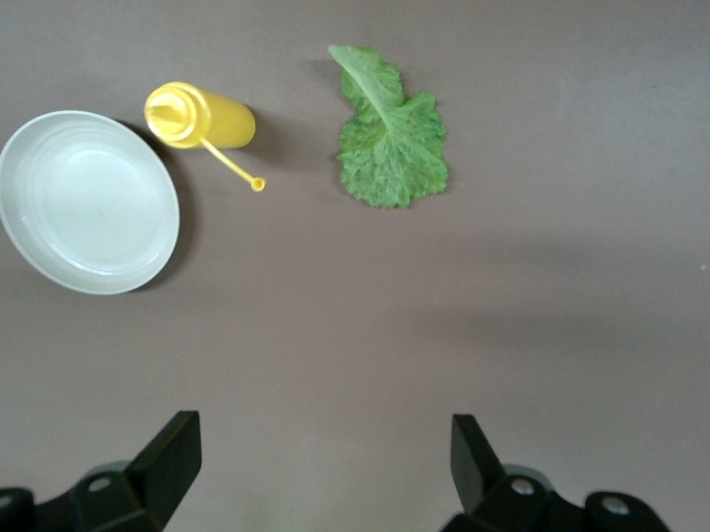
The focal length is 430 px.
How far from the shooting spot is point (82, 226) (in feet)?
1.591

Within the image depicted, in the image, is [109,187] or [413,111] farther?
[109,187]

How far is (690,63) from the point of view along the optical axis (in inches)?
16.33

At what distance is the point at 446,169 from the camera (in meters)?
0.437

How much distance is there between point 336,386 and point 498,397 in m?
0.200

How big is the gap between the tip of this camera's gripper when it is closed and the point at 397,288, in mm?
337

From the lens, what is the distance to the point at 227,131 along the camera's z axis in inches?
14.59

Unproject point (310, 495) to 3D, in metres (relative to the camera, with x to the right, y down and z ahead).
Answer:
(-0.065, 0.313, 0.585)

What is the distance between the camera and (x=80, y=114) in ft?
1.415

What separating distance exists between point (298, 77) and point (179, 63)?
125 mm

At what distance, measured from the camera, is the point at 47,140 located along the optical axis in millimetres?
453

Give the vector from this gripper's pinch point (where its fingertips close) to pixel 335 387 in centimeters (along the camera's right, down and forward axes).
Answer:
(-1.7, 8.9, 37.1)

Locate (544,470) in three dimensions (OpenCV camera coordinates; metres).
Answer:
(0.243, 0.264, 0.555)

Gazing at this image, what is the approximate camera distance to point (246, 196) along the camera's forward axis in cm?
47.3

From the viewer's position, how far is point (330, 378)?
53.1 cm

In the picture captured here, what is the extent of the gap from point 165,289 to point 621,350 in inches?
21.45

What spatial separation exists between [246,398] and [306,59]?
0.405m

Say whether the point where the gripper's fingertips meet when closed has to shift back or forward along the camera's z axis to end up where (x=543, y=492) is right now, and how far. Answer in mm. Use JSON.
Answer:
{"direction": "back", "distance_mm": 61}

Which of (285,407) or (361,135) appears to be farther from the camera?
(285,407)

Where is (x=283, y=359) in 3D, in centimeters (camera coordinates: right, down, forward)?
(-9.1, 11.3, 52.7)

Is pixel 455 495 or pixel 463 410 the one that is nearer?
pixel 463 410

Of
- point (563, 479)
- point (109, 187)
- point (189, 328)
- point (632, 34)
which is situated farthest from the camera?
point (563, 479)

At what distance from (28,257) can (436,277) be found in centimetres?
46.1

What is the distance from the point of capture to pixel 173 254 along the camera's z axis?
1.628 ft

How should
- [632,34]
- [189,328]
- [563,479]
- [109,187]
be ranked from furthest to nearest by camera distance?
[563,479] → [189,328] → [109,187] → [632,34]

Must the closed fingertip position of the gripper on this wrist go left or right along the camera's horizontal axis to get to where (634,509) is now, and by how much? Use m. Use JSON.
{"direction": "right", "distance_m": 0.071}

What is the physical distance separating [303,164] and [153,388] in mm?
347
